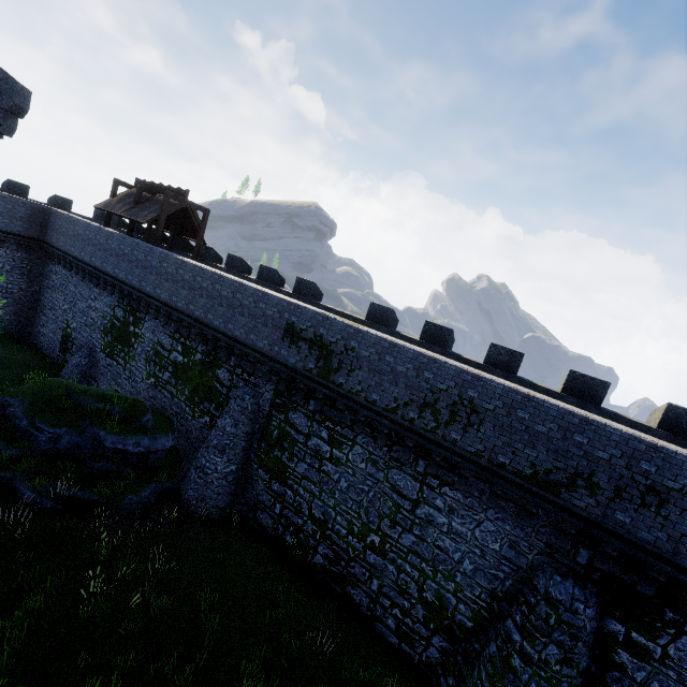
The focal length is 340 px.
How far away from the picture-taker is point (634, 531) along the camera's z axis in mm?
8836

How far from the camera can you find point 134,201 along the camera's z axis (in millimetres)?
21844

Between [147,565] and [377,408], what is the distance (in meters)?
9.68

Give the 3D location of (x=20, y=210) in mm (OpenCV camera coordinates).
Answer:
(-23433, -9630, 24953)

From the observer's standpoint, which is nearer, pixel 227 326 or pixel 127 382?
pixel 227 326

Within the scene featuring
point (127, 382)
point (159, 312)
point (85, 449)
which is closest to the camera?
point (85, 449)

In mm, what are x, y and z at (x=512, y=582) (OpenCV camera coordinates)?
(5222, 7377, 10609)

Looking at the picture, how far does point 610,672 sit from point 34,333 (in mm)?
38232

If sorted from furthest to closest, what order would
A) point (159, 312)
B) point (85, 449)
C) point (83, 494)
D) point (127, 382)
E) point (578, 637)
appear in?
point (127, 382)
point (159, 312)
point (85, 449)
point (83, 494)
point (578, 637)

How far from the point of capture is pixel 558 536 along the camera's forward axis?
9938 mm

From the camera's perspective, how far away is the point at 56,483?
43.9 ft

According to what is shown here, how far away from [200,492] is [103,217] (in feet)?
92.7

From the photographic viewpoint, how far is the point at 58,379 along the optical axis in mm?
18172

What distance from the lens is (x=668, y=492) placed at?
8.55 meters

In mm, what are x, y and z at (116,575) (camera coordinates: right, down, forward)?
(-7627, 7807, 11539)

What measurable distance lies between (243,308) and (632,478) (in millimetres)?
14833

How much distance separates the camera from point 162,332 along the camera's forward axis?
64.0 ft

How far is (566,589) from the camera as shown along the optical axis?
9445 millimetres

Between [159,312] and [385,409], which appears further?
[159,312]

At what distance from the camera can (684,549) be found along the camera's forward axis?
838cm

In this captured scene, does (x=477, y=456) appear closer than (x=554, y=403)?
No

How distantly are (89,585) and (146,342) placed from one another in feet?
41.2

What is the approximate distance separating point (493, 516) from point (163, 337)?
18.2 metres
